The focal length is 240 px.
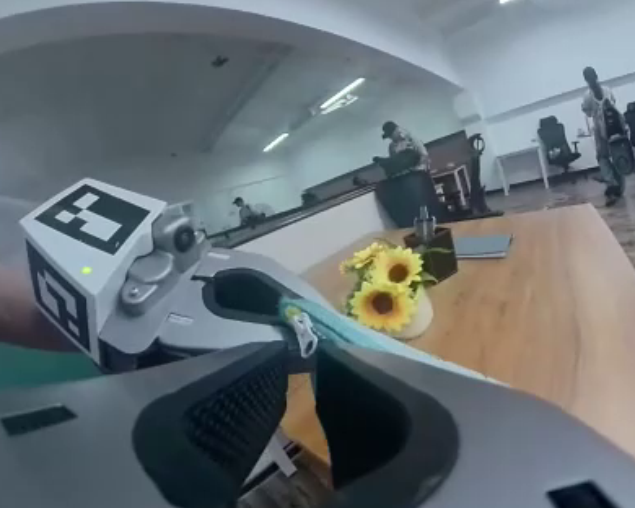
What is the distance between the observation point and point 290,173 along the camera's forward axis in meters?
5.074

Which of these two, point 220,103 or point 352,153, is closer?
point 220,103

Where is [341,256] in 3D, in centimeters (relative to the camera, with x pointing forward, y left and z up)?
(110.7, -10.6, -1.2)

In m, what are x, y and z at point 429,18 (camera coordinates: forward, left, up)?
(2.669, -1.845, 3.617)

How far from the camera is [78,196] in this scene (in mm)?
111

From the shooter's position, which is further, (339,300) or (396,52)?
(396,52)

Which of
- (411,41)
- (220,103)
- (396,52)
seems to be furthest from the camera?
(220,103)

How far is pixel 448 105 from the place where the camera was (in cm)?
373.1

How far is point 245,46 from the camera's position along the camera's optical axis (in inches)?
82.74

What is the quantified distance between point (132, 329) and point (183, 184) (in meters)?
4.617

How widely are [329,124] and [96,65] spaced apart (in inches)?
167.09

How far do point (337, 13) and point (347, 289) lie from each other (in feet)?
7.100

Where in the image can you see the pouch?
(391, 350)

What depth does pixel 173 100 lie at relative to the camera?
2.563 metres

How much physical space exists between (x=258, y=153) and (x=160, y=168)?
1.988m

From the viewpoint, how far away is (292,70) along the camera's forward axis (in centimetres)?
298.0

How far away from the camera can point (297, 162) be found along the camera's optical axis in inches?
198.18

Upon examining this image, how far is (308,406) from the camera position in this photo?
0.354 m
